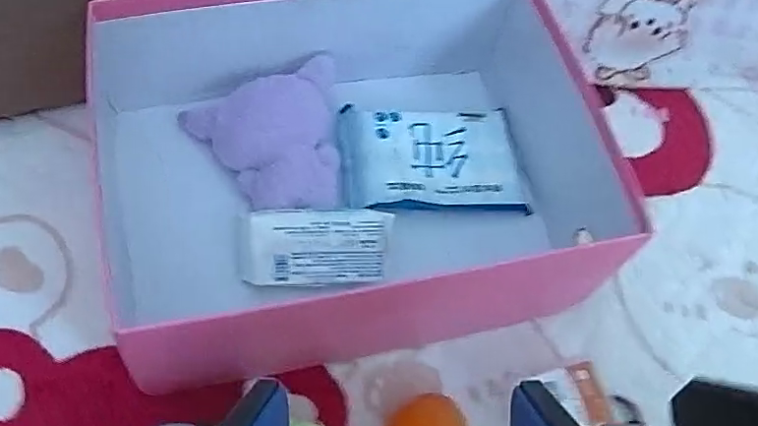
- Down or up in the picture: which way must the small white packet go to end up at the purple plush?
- up
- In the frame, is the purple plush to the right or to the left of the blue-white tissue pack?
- left
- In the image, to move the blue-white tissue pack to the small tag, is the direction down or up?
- down
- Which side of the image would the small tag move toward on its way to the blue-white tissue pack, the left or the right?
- left
